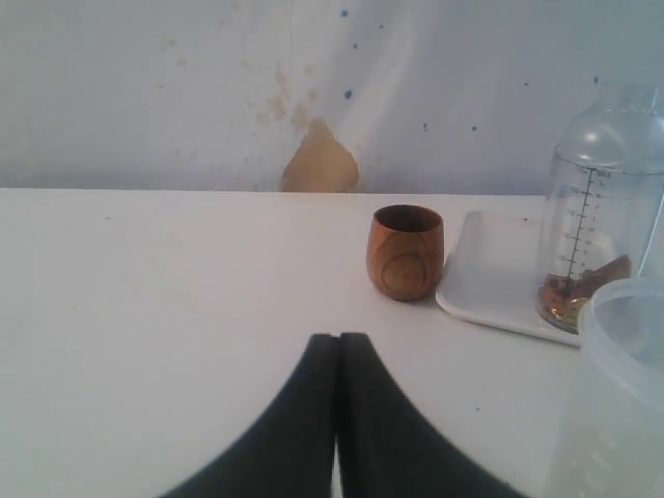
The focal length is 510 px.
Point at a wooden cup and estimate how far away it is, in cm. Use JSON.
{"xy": [406, 251], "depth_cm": 39.9}
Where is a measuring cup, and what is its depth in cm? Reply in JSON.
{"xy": [600, 198], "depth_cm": 33.9}
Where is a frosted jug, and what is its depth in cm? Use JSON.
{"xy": [623, 310], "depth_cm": 24.0}
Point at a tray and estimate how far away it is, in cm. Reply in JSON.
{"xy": [489, 275], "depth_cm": 46.1}
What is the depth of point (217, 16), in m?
0.57
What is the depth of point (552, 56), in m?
0.58
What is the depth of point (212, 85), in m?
0.60
